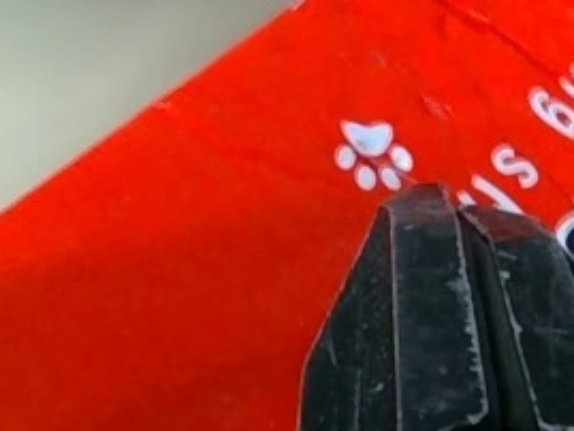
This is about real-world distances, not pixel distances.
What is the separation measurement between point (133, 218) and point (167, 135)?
0.013m

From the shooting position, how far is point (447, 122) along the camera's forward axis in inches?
4.93

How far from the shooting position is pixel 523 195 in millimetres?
121

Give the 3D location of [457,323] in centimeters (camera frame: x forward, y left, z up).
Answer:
(7.0, -1.4, -0.9)

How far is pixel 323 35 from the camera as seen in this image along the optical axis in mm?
132

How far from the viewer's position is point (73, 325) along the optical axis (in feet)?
0.344

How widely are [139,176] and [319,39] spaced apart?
36 millimetres

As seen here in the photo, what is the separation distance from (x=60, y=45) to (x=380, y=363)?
16.5 cm

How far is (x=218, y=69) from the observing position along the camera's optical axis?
0.411ft

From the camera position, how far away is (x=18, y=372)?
10.1 centimetres

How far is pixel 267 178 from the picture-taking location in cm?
11.8

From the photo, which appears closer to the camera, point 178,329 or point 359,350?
point 359,350

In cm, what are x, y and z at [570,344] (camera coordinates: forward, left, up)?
(6.8, -2.3, -1.1)

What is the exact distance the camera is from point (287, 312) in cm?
10.9

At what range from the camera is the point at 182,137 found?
11.9 cm

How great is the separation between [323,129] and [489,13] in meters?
0.038

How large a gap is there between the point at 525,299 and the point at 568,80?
2.82 inches

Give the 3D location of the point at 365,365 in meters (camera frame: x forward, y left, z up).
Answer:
(0.071, -0.007, -0.012)
